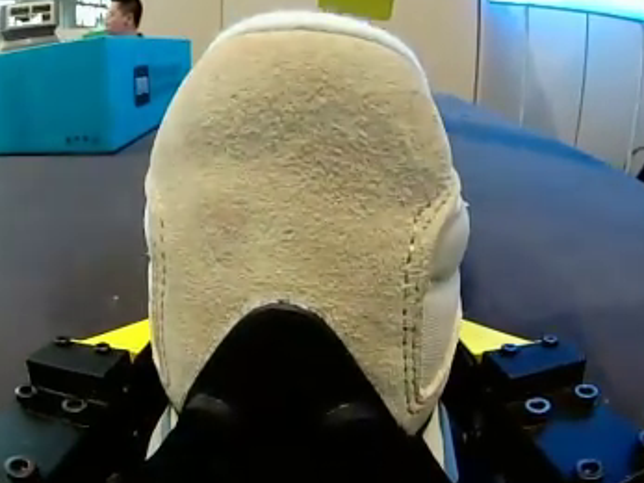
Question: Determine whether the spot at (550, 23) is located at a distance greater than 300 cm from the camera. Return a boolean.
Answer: False

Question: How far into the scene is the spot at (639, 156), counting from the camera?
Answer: 197 cm.

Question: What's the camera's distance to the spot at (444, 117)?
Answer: 67 cm.

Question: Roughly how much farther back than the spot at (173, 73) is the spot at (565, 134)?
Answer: 155 cm.

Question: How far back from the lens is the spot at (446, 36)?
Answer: 192 cm.

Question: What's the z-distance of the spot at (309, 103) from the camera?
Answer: 6 cm.

